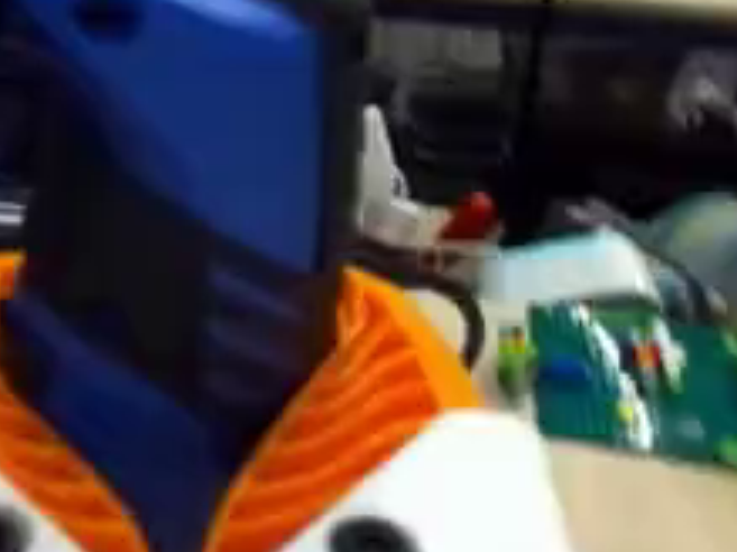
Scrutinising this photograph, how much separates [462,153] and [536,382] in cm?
208.3

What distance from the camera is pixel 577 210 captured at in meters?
1.14

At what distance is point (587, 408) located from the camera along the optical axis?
81.0 cm

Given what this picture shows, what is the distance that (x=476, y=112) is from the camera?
3145 millimetres

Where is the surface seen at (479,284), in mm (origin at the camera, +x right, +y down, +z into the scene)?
(79, 6, 954)

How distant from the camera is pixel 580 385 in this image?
0.83 meters

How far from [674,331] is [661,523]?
0.23 metres

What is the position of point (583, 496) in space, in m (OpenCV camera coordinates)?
(0.116, 0.122, 0.728)

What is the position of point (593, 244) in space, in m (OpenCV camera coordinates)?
(0.175, -0.027, 1.037)

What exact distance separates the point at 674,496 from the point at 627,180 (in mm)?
1800

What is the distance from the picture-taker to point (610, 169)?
8.157ft

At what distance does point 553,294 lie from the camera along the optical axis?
950 mm

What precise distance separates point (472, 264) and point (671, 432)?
0.23m

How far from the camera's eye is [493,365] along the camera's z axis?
0.85 m

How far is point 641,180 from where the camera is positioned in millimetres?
2485

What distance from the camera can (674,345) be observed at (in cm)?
89.7
